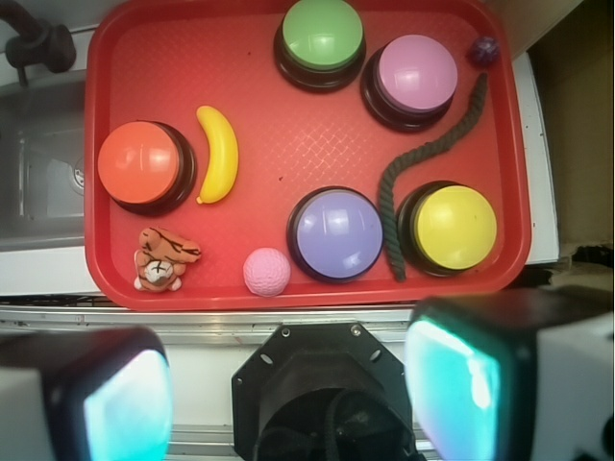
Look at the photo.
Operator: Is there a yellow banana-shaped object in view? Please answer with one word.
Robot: Yes
Operator: Let me know the depth of point <143, 271>. Reply in plain English.
Robot: 27.0 centimetres or so.
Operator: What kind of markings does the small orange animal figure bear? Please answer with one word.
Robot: Stripes
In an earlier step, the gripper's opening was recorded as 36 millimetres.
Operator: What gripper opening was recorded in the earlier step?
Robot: The recorded gripper opening was 36 millimetres.
Operator: What's the camera's distance to the red tray at <288, 143>? Reply in plain English.
Robot: Approximately 30.3 centimetres.
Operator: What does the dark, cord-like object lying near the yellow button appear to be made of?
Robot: It appears to be made of braided or twisted fabric fibres.
